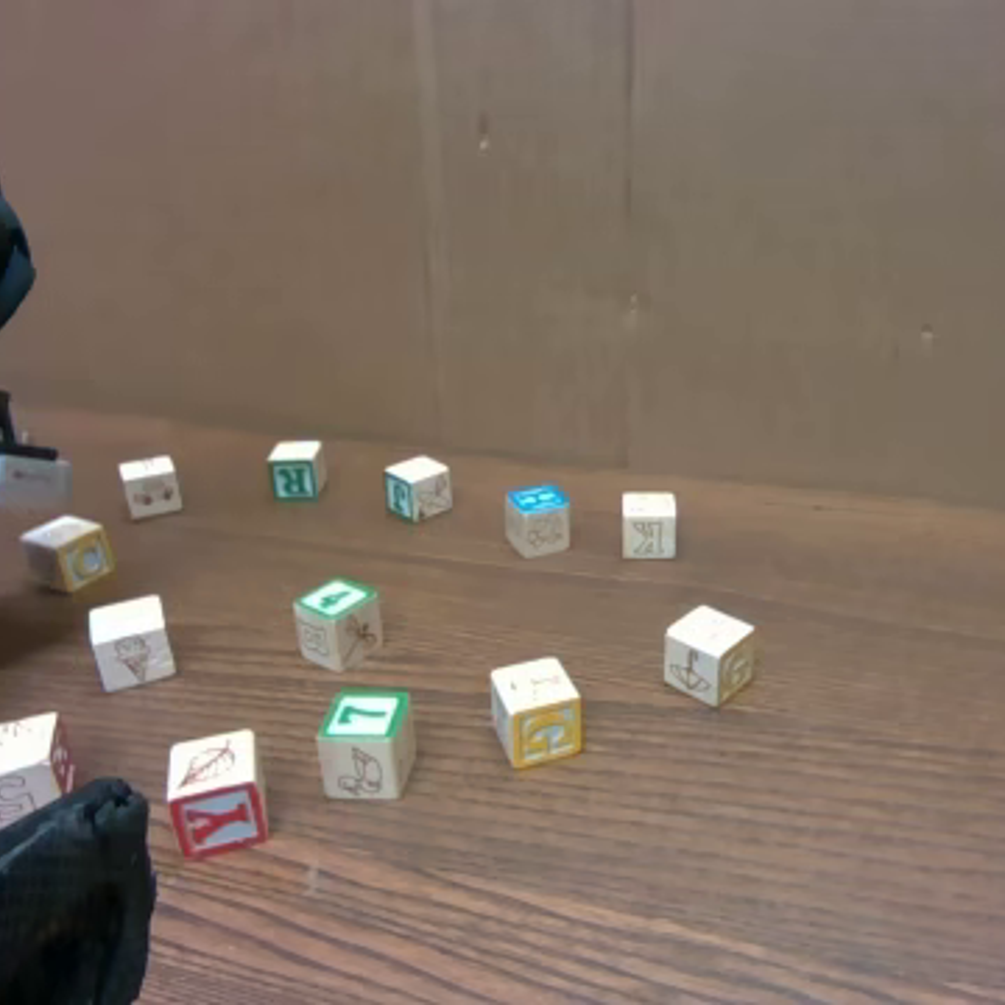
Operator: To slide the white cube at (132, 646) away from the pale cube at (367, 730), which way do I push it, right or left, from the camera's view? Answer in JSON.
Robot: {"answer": "left"}
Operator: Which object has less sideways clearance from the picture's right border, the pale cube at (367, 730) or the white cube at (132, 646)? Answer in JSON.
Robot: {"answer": "the pale cube"}
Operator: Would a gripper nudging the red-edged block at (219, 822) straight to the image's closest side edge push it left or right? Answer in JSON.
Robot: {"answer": "left"}
